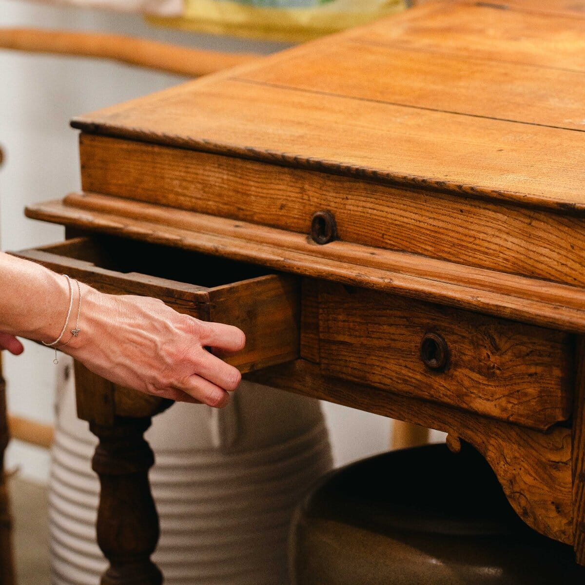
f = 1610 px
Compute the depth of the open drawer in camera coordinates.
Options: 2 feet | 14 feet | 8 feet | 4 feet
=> 4 feet
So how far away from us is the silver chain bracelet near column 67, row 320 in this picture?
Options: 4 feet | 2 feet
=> 4 feet
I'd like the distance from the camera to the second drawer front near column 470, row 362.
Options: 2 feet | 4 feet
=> 4 feet
